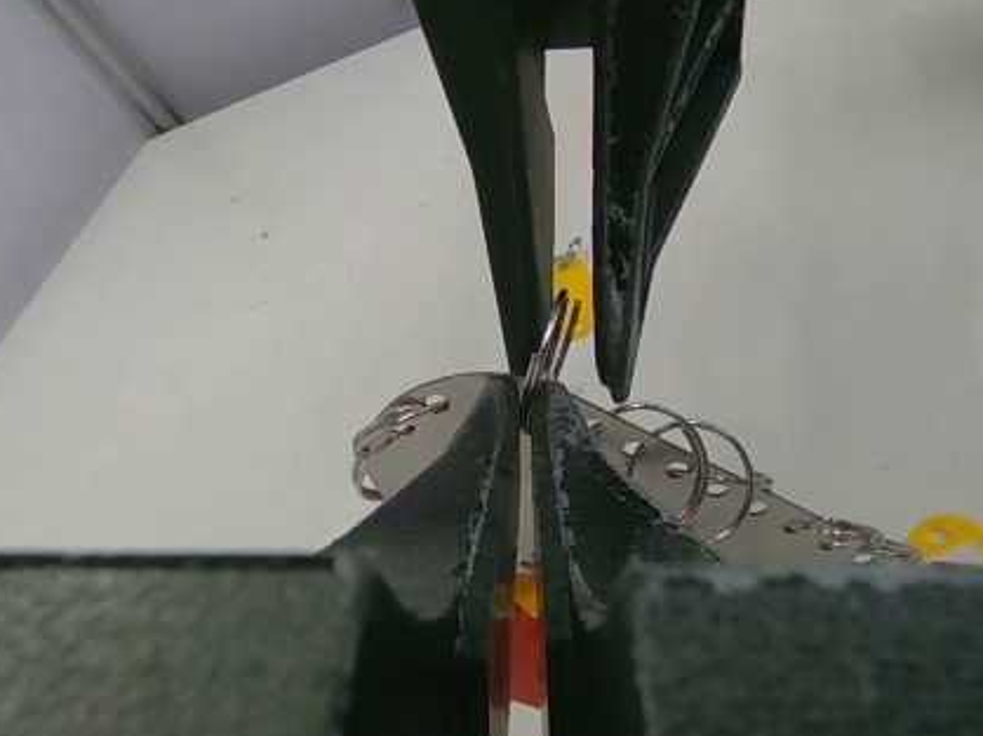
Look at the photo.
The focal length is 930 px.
distance left right from fingers to the yellow tag at (937, 534)?
[1] 115 mm left
[2] 115 mm right
Answer: 2
What distance separates the yellow tag at (937, 534) from the camera?
[1] 532 mm
[2] 261 mm
Answer: 2
